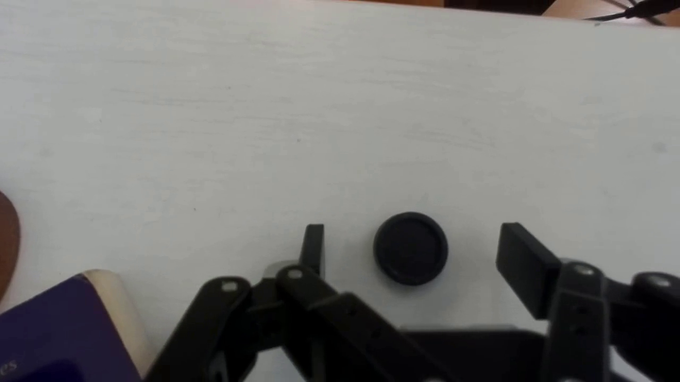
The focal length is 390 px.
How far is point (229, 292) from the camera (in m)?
0.107
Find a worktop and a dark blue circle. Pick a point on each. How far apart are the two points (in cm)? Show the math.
Worktop: pixel (212, 133), depth: about 17.2 cm
Dark blue circle: pixel (411, 248), depth: about 16.6 cm
Difference across the image: about 10.0 cm
Depth difference = 17.2 - 16.6 = 0.6 cm
Total distance = sqrt(difference across the image^2 + depth difference^2) = sqrt(10.0^2 + 0.6^2) = 10.0 cm
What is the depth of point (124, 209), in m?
0.164
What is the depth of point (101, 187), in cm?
16.5
